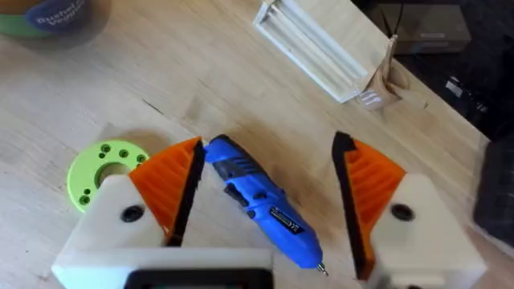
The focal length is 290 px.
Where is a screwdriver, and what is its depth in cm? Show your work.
Position in the image: (261, 200)
Edges: (254, 221), (285, 192)
Apparent size = sqrt((285 - 254)^2 + (221 - 192)^2) = 42 px
Physical size ≈ 4.7 cm
Distance = focal length * physical size / apparent size = 290 * 4.7 / 42 = 32.5 cm
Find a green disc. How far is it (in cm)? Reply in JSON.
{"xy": [101, 164], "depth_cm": 32.4}
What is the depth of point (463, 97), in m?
1.926
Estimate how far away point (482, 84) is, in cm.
200.8
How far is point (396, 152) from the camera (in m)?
0.494
